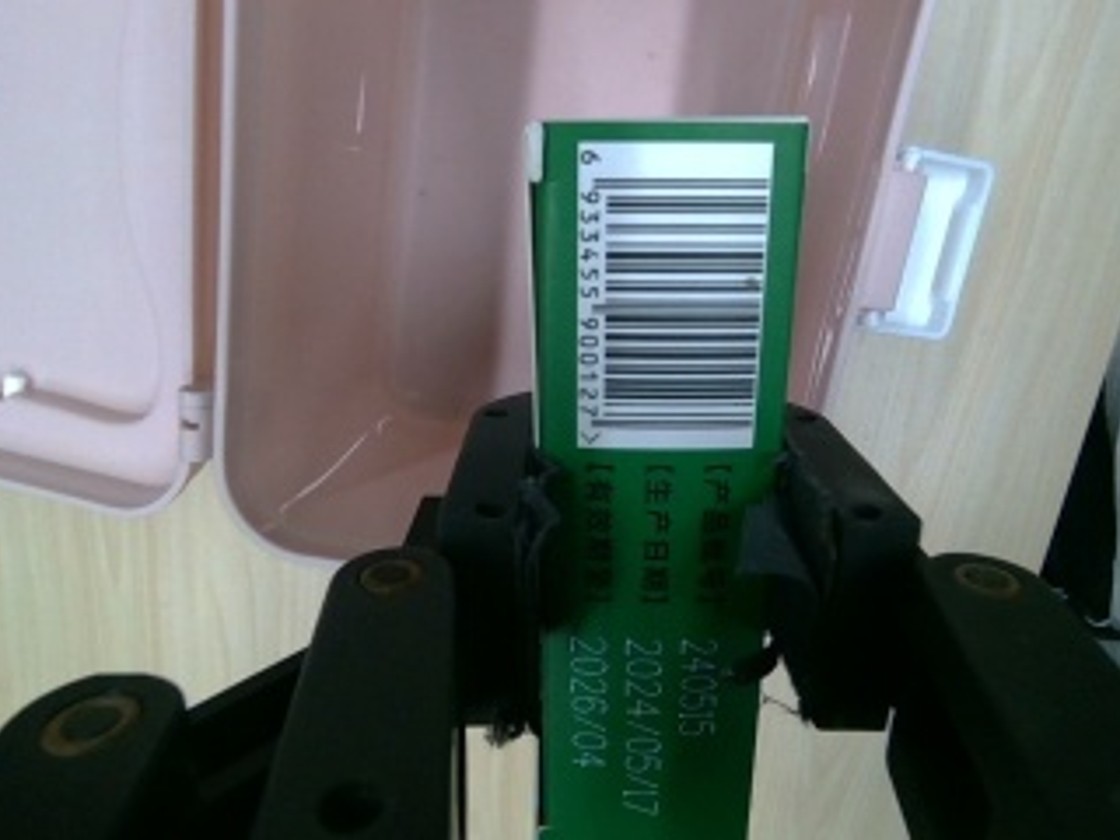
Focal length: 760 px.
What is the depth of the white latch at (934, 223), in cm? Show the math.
True size ≈ 4.5 cm
Edge pixels: (909, 334), (951, 154)
Size in the image = √((951 - 909)² + (334 - 154)²) = 185 px
Depth = focal length · true size / size in the image = 760 · 4.5 / 185 = 18.5 cm
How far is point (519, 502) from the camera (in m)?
0.082
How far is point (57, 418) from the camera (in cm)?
23.5
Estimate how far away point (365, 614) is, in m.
0.067
